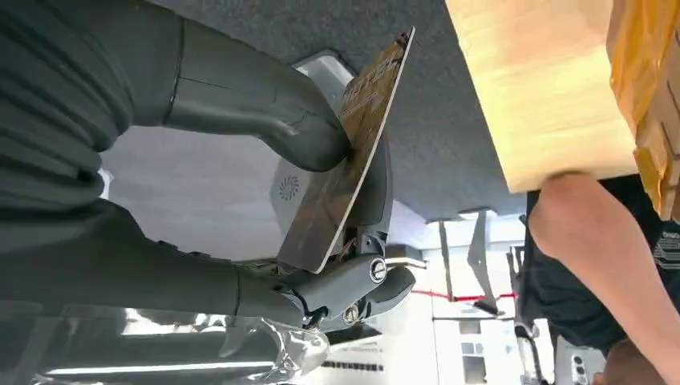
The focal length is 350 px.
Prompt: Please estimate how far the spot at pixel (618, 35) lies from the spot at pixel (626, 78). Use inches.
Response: 1.1

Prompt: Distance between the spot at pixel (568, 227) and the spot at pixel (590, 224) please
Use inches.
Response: 1.0

